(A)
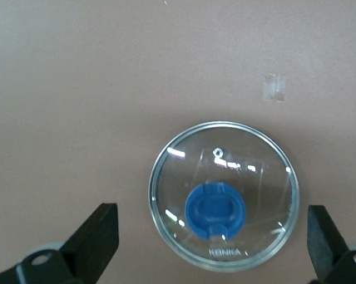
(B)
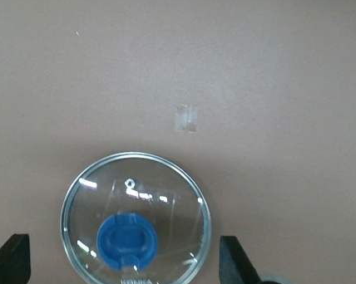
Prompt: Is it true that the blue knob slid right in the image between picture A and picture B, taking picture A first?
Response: no

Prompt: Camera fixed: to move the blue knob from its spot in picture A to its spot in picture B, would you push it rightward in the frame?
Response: no

